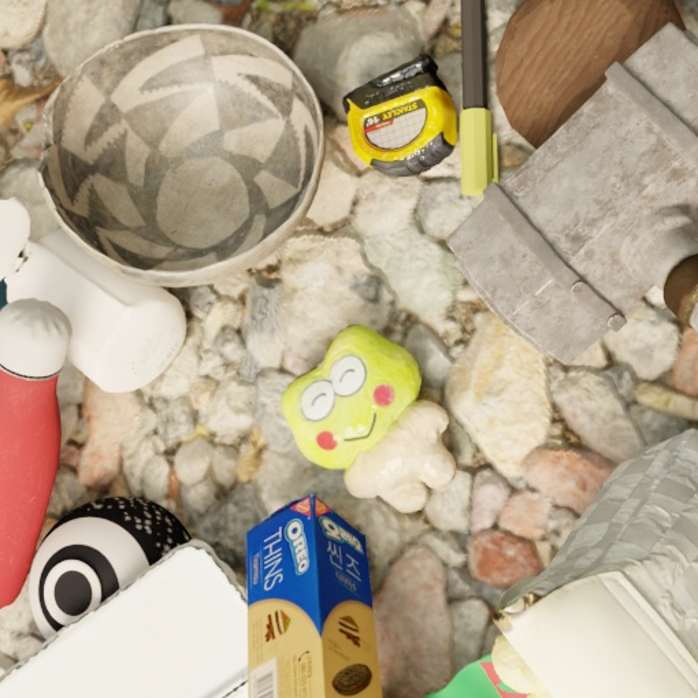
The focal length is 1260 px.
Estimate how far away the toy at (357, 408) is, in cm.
77.2
